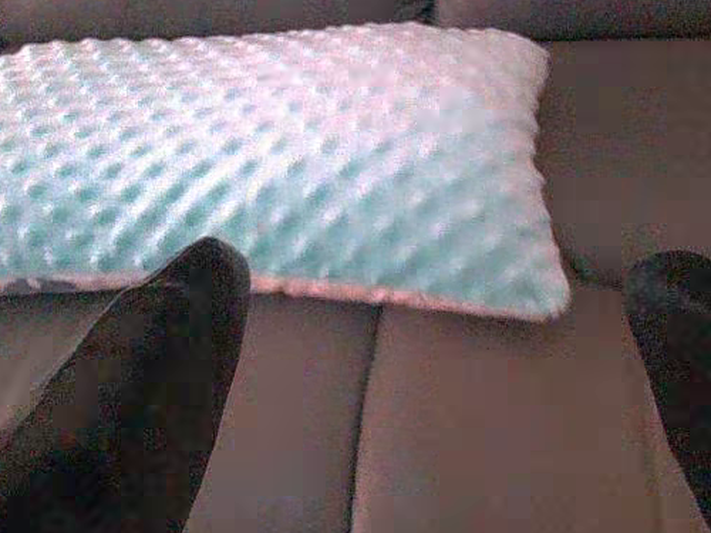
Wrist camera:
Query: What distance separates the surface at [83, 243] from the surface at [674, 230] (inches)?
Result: 14 in
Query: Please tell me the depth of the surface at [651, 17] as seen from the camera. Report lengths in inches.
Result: 21 in
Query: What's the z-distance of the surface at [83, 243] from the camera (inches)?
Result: 13 in
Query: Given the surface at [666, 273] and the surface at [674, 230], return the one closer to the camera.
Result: The surface at [666, 273]
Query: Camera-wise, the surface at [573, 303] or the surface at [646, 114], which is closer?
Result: The surface at [573, 303]
